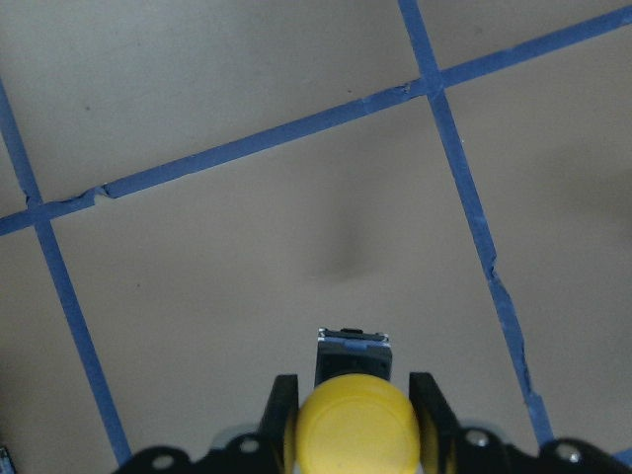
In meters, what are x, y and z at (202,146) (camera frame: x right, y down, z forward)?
(-0.066, -0.052, 0.264)

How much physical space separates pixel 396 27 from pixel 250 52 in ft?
0.274

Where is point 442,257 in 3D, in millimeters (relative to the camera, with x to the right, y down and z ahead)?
(71, 11, 261)

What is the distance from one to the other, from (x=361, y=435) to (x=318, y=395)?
0.060 feet

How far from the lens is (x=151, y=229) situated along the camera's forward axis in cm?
26.8

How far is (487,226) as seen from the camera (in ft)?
0.852

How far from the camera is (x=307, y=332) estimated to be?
267 mm

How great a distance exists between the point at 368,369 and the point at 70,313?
189 millimetres

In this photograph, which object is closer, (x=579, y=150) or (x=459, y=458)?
(x=459, y=458)

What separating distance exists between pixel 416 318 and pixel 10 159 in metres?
0.255

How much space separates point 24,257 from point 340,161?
19.5cm

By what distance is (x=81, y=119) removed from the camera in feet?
0.874

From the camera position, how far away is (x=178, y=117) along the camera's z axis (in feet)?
0.867

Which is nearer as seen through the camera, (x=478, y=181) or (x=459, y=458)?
(x=459, y=458)

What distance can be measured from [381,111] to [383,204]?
0.053 metres

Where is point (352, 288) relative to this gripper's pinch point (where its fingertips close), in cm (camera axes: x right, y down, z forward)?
(0.8, -2.8, 10.4)

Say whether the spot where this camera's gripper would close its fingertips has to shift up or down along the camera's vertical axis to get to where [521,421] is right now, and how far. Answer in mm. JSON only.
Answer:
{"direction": "down", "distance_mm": 48}

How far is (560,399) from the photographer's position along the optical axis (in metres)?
0.262

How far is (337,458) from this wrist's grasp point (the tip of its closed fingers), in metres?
0.022

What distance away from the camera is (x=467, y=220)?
260 mm

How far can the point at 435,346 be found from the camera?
0.264 m

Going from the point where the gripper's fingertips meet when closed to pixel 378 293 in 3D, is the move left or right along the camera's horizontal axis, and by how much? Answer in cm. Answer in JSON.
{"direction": "right", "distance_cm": 2.3}

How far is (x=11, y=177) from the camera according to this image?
0.885 ft

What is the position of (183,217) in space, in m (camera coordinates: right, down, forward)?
(-0.078, -0.011, 0.267)
